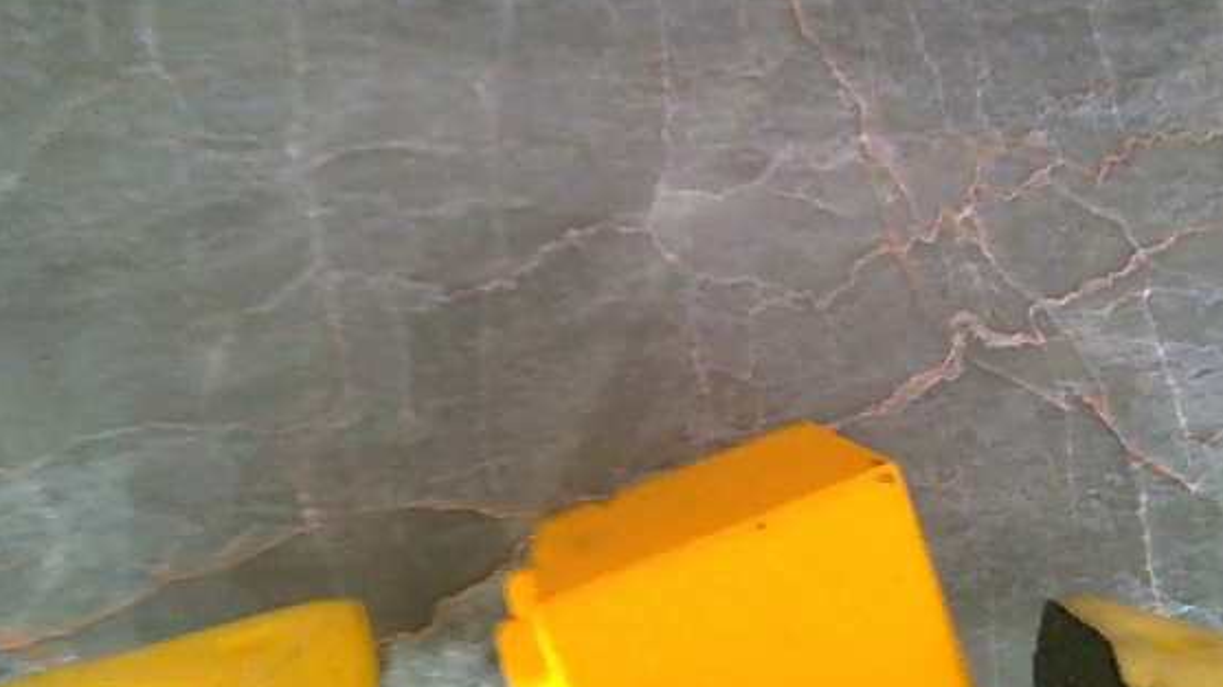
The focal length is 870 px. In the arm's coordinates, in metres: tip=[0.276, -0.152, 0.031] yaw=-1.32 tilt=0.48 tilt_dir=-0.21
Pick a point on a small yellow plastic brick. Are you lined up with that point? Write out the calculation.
Small yellow plastic brick: pixel (732, 631)
Spot straight below the gripper: (696, 646)
Gap right in the picture ≈ 0.001 m
Gap up in the picture ≈ 0.006 m
Picture right, in the arm's axes = (cos(yaw), sin(yaw)) = (cos(-1.32), sin(-1.32)) = (0.248, -0.969)
Picture up, in the arm's axes = (-sin(yaw), cos(yaw)) = (0.969, 0.248)
Move = gap right × picture right + gap up × picture up = 0.001 × (0.248, -0.969) + 0.006 × (0.969, 0.248) = (0.006, 0.001) m
New position = tip + move = (0.276, -0.152) + (0.006, 0.001) = (0.282, -0.151) m
Length of the move = √(0.006² + 0.001²) = 0.006 m
Lined up (within 0.02 m)? 0.006 < 0.02, so yes
